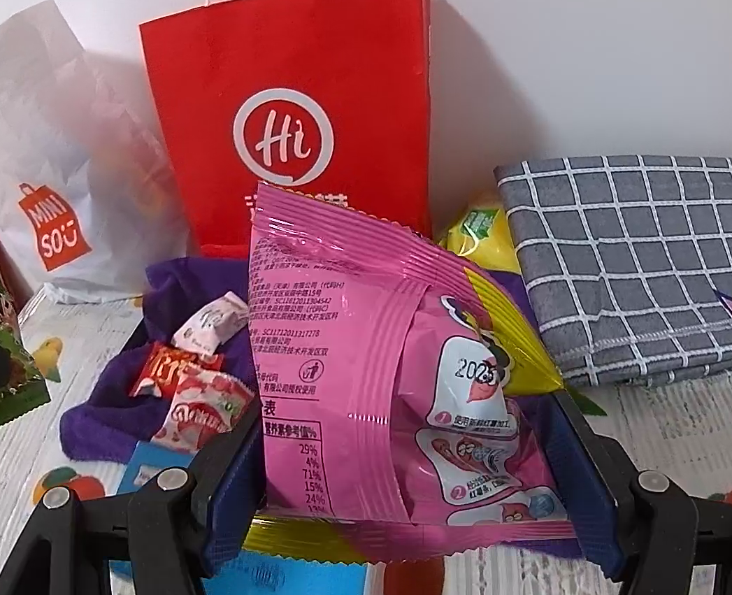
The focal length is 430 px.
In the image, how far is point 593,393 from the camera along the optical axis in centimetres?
29.0

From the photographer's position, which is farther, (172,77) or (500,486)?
(172,77)

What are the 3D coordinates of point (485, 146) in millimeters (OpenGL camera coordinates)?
(122, 157, -416)

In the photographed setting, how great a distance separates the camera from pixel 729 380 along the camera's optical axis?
0.905 feet

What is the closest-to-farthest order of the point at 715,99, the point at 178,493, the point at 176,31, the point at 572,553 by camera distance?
the point at 178,493 → the point at 572,553 → the point at 176,31 → the point at 715,99

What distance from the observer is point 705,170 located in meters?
0.344

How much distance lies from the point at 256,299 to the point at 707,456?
32.9 centimetres

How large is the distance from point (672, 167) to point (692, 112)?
0.080 m

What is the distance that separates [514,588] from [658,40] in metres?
0.492

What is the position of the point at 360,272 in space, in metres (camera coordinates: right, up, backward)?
(-0.001, 0.006, -0.105)

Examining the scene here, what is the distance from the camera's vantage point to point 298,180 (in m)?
0.341

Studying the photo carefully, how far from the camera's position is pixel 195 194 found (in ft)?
1.199

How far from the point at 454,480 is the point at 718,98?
20.18 inches

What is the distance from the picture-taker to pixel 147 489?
0.231 ft

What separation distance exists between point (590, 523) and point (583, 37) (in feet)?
1.393

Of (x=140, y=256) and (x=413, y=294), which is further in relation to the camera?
(x=140, y=256)

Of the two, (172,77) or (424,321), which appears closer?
(424,321)

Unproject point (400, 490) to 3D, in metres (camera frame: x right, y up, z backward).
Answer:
(0.007, -0.042, -0.086)

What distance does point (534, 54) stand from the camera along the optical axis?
34.6 centimetres

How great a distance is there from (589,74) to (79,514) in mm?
479

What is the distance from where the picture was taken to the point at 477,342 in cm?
9.3

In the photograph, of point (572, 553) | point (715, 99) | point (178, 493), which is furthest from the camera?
point (715, 99)

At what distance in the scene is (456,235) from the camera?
384mm
